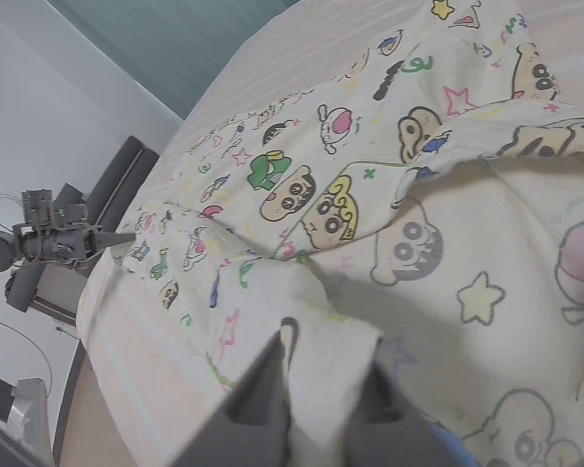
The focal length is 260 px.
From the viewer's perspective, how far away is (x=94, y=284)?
0.58 metres

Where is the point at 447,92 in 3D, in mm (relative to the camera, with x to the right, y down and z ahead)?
(92, -81, 121)

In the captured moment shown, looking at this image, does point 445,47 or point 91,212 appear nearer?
point 445,47

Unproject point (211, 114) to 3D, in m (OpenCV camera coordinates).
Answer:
(-0.213, -0.299, 0.604)

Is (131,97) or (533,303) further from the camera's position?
(131,97)

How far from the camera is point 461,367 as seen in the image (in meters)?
0.08

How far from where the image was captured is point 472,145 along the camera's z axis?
0.289ft

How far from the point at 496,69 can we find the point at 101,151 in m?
2.48

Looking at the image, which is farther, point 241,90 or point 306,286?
point 241,90

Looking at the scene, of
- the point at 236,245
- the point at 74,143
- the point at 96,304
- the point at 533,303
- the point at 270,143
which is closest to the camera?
the point at 533,303

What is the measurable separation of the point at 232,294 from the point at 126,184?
2255mm

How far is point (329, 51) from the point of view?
0.32m

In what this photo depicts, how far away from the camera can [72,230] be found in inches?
13.97

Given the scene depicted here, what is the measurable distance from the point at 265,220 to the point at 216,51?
186.6 cm

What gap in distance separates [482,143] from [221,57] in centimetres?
196.9

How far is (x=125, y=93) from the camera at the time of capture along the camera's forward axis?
1.83 m

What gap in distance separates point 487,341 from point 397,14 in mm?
378

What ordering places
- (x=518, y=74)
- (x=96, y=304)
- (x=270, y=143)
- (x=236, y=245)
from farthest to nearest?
(x=96, y=304)
(x=270, y=143)
(x=236, y=245)
(x=518, y=74)

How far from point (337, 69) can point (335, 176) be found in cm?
20.1

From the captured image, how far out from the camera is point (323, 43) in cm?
36.0

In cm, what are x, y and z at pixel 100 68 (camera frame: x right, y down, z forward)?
(-169.1, -134.2, 162.5)

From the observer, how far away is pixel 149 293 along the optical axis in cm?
30.0

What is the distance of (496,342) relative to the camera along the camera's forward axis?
0.241ft
